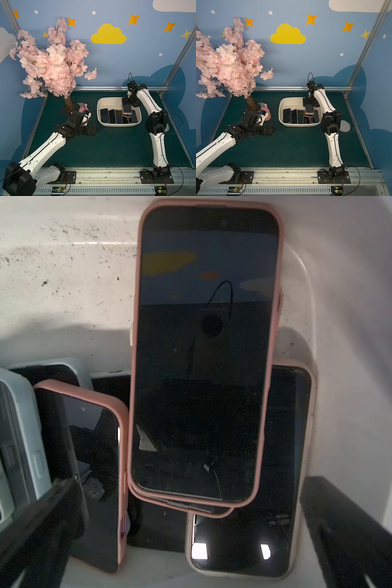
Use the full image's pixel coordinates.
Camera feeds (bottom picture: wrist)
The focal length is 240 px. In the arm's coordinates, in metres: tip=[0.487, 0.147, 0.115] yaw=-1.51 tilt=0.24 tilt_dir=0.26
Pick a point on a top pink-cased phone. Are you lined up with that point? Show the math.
Top pink-cased phone: pixel (204, 350)
Spot straight below the gripper: (199, 433)
Error right in the image ≈ 0.002 m
Error up in the image ≈ 0.046 m
Image right, in the arm's axes = (cos(yaw), sin(yaw)) = (cos(-1.51), sin(-1.51)) = (0.061, -0.998)
Image up, in the arm's axes = (-sin(yaw), cos(yaw)) = (0.998, 0.061)
Move = error right × image right + error up × image up = 0.002 × (0.061, -0.998) + 0.046 × (0.998, 0.061) = (0.046, 0.001) m
Target = tip + move = (0.487, 0.147) + (0.046, 0.001) = (0.533, 0.148) m
Distance to move = √(0.046² + 0.001²) = 0.046 m
Lined up (within 0.02 m)? 0.046 ≥ 0.02, so no
